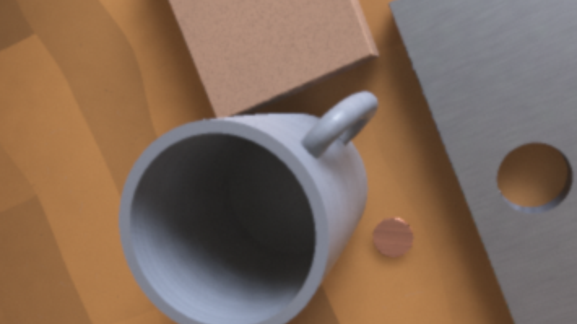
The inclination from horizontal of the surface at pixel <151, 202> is 90°.
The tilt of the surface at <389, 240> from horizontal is 0°.
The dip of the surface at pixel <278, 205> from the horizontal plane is 0°.
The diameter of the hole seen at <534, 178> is 3.4 centimeters.
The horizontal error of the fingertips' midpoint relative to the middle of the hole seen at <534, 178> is 7.4 centimeters.
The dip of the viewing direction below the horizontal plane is 73°.
